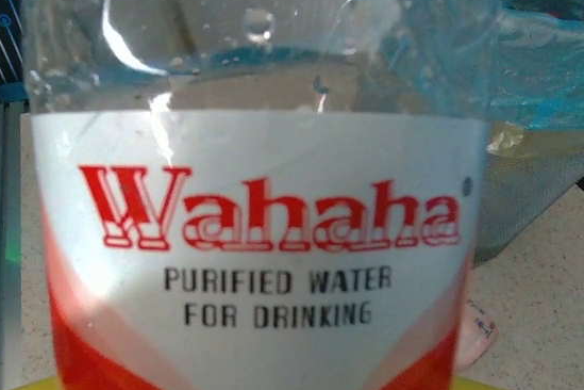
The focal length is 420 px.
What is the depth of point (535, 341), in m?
0.417
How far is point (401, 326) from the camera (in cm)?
5.3
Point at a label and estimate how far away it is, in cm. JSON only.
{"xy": [256, 270], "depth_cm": 4.8}
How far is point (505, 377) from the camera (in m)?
0.394
